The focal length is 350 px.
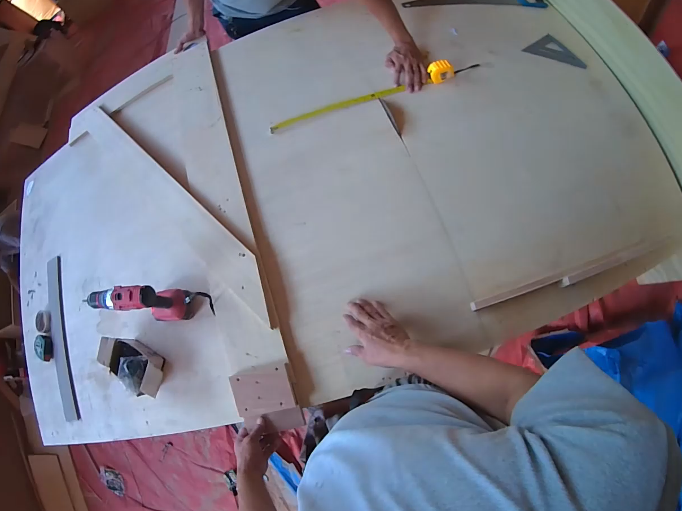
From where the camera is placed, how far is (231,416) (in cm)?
74.4

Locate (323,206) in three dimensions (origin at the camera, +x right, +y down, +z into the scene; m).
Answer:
(-0.041, -0.121, 0.855)

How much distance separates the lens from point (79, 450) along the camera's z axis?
146.9 cm

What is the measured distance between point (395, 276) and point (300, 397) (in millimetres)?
354

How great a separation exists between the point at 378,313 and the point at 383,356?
0.344ft

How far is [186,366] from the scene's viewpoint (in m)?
0.80

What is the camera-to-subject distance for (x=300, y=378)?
75.9cm

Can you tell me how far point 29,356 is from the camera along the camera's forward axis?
2.830ft

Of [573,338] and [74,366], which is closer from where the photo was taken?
[74,366]

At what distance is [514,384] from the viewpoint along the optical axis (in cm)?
39.6

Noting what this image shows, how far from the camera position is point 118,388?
2.679 feet

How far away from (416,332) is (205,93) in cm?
94.1

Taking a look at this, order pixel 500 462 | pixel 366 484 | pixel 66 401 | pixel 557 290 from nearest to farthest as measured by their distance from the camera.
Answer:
pixel 500 462 → pixel 366 484 → pixel 557 290 → pixel 66 401

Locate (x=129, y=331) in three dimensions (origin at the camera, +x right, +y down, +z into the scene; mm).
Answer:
(-612, 214, 858)

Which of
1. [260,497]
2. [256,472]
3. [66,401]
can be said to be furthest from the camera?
[66,401]

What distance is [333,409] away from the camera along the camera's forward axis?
0.80 m

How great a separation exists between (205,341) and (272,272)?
24.4 centimetres

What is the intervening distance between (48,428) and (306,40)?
5.374 ft

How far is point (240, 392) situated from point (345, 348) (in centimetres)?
26.2

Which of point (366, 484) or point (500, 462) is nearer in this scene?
point (500, 462)

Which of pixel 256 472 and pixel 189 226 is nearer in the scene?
pixel 256 472

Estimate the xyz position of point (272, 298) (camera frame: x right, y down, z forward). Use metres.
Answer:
(-0.163, 0.101, 0.815)

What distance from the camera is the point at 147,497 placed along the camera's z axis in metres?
1.44
